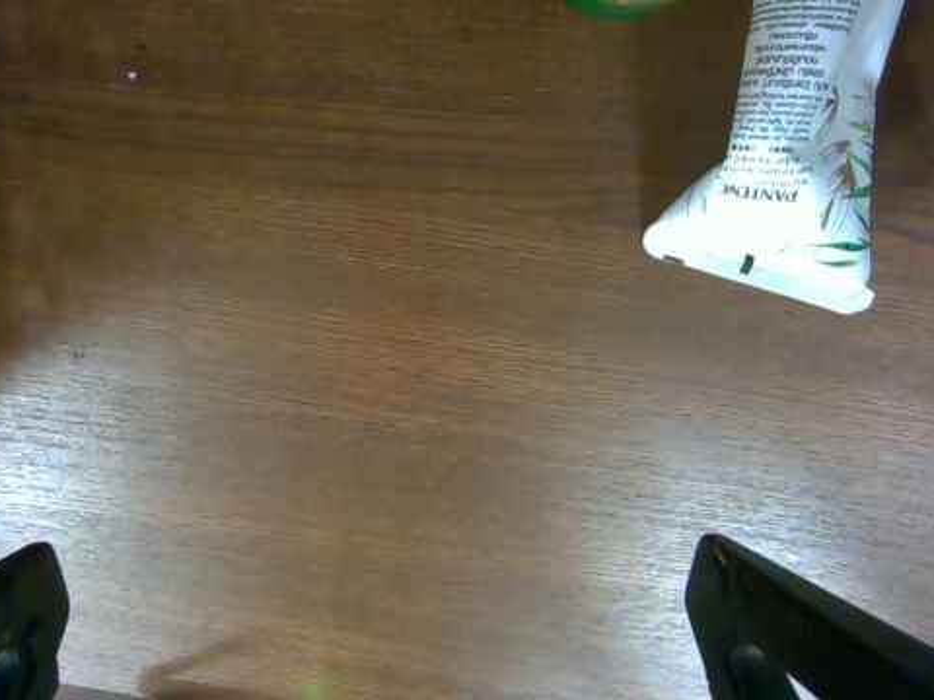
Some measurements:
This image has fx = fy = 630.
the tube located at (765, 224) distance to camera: 20.5 cm
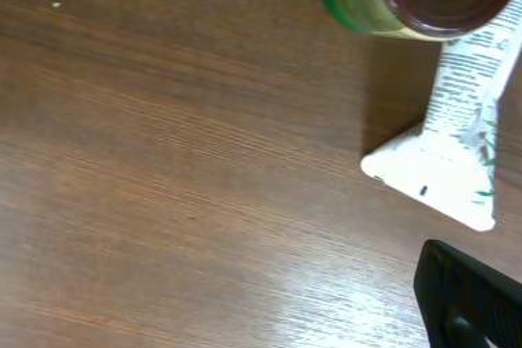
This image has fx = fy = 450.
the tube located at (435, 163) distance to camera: 24.4 cm
